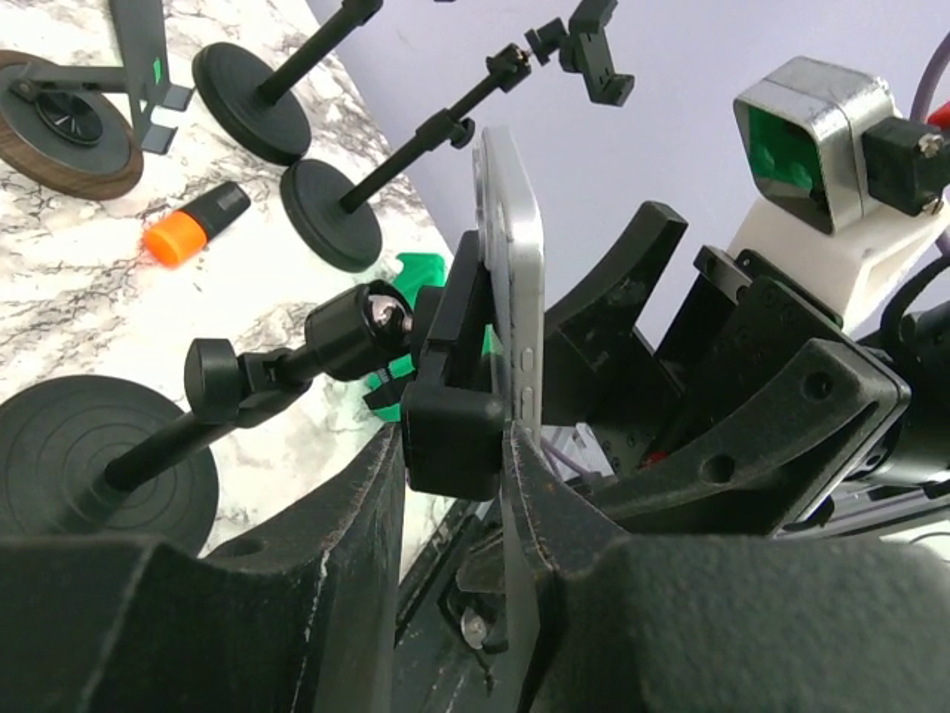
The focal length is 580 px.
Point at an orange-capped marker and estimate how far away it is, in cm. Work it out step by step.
Location: (175, 238)
Opposite edges: (185, 205), (209, 239)
Size in pixels = sqrt((209 - 185)^2 + (239 - 205)^2) = 42 px
Actual size ≈ 2.6 cm
Distance from the camera = focal length * actual size / size in pixels = 580 * 2.6 / 42 = 35.9 cm
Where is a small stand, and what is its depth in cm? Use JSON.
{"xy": [248, 97], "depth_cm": 48.8}
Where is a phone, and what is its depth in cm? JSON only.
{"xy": [509, 196], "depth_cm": 13.4}
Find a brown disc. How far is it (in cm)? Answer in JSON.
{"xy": [51, 171], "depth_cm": 31.9}
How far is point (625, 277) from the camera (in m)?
0.222
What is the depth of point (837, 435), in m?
0.146
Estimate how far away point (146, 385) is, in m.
0.322
